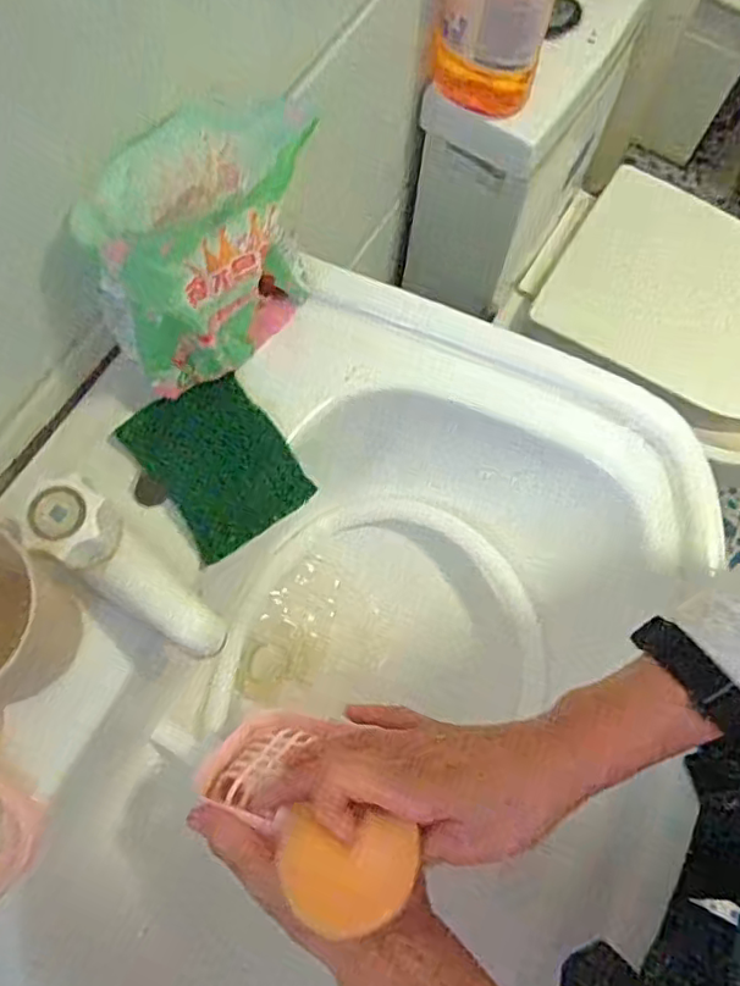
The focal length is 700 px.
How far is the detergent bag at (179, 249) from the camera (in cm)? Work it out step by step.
Edge pixels: (183, 106), (181, 394)
Actual size ≈ 17.6 cm
Apparent size = √((183 - 181)² + (394 - 106)²) = 288 px
Distance from the camera = focal length × actual size / apparent size = 700 × 17.6 / 288 = 42.8 cm
